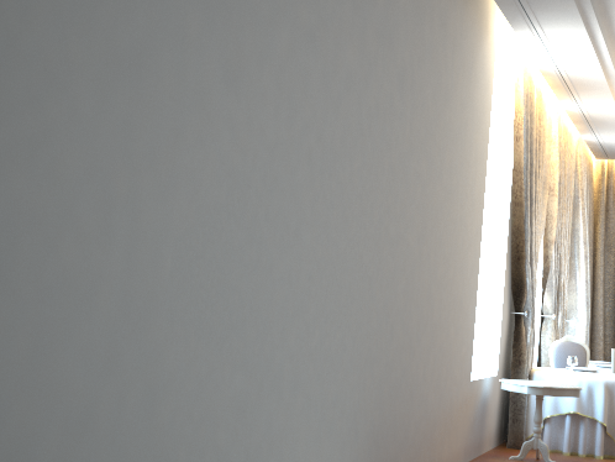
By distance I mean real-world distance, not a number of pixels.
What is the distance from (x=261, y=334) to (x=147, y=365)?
1.13 metres

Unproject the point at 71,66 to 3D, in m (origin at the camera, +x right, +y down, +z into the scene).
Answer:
(-0.80, -0.56, 3.73)

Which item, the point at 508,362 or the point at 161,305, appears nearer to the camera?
the point at 161,305

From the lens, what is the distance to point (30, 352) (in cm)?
364

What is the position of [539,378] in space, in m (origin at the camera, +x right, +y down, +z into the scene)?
(2.52, 1.60, 11.83)

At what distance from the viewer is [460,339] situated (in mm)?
9726

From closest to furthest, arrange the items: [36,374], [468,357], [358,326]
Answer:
1. [36,374]
2. [358,326]
3. [468,357]

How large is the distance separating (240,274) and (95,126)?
1.44 meters

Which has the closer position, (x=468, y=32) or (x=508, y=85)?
(x=468, y=32)

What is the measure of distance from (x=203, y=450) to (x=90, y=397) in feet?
3.37

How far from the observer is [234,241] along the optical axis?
5063 mm

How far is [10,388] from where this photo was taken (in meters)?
3.55

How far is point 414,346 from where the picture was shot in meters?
8.24

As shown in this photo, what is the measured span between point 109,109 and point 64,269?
61 centimetres

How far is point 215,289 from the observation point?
491 centimetres

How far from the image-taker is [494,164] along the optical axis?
11.8m

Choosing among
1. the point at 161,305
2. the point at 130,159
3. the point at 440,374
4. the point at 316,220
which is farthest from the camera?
the point at 440,374

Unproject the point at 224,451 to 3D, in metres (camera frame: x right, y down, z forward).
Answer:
(-0.38, 1.01, 5.12)

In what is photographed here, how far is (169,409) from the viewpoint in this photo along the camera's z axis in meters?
4.58

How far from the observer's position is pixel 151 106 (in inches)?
168

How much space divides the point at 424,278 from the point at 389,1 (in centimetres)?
230

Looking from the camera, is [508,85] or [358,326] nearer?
[358,326]

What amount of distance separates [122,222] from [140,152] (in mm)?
286
